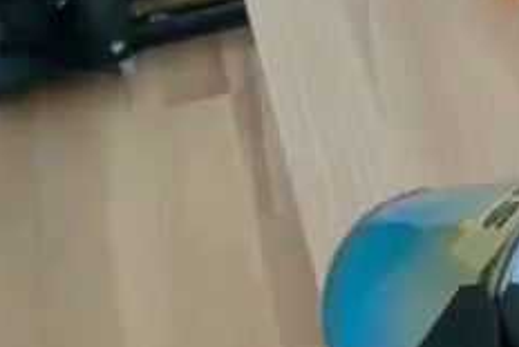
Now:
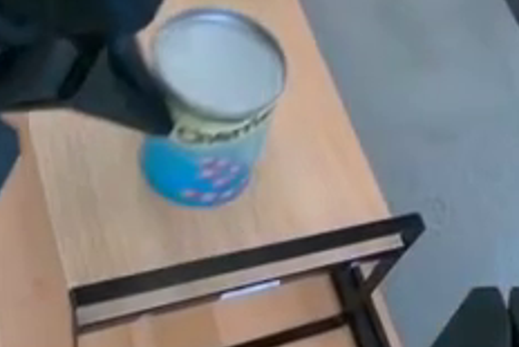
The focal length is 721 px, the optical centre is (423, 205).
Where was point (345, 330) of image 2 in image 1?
out of view
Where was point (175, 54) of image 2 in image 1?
hidden
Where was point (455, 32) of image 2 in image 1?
out of view
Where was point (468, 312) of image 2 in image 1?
on the gripper
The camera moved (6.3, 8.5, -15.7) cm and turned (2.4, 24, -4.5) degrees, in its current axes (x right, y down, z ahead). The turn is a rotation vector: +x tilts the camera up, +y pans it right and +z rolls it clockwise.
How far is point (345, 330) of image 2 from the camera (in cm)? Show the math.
Same point in image 1: out of view, so can't triangulate
Estimated depth ≈ 58.3 cm
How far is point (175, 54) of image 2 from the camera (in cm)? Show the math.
Same point in image 1: hidden, so can't triangulate
Estimated depth ≈ 35.3 cm
